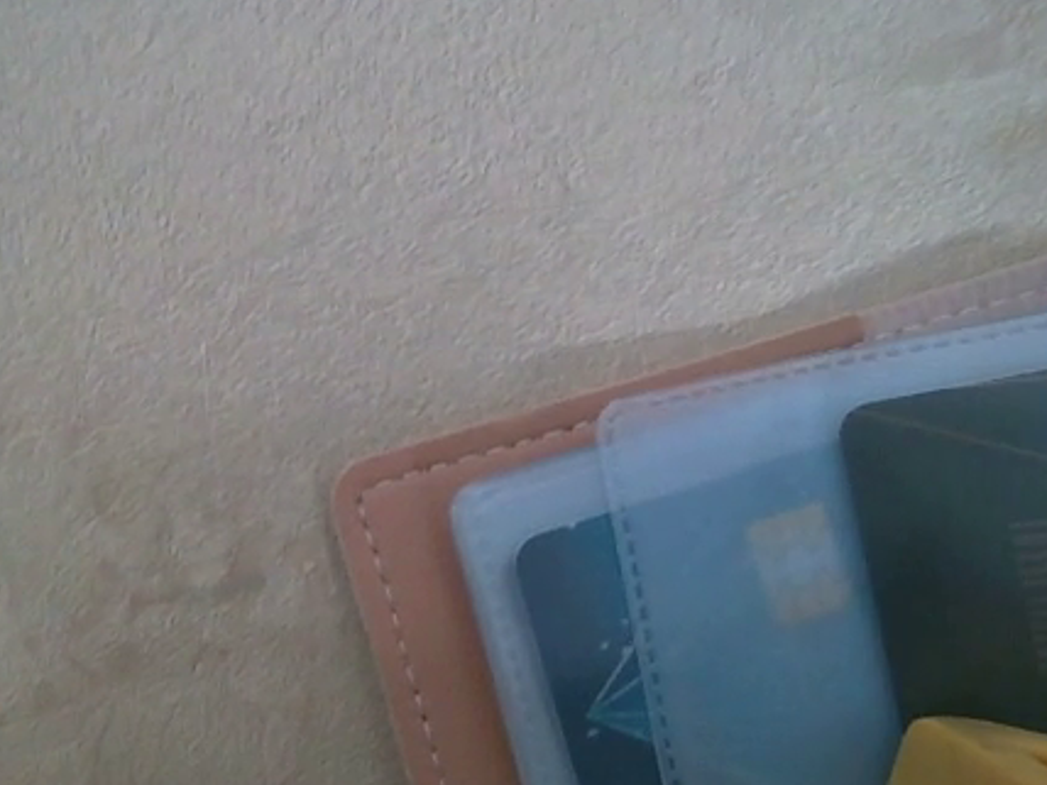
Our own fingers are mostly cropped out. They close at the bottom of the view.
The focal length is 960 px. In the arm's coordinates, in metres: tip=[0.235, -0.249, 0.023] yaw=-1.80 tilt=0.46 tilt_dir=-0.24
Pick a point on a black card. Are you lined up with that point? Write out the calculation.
Black card: pixel (1026, 507)
Where the gripper would land: (410, 738)
Gap right in the picture ≈ 0.057 m
Gap up in the picture ≈ 0.027 m
Picture right, in the arm's axes = (cos(yaw), sin(yaw)) = (cos(-1.80), sin(-1.80)) = (-0.227, -0.974)
Picture up, in the arm's axes = (-sin(yaw), cos(yaw)) = (0.974, -0.227)
Move = gap right × picture right + gap up × picture up = 0.057 × (-0.227, -0.974) + 0.027 × (0.974, -0.227) = (0.013, -0.062) m
Goal = tip + move = (0.235, -0.249) + (0.013, -0.062) = (0.248, -0.311) m
Distance to move = √(0.013² + (-0.062)²) = 0.063 m
Lined up (within 0.02 m)? 0.063 ≥ 0.02, so no
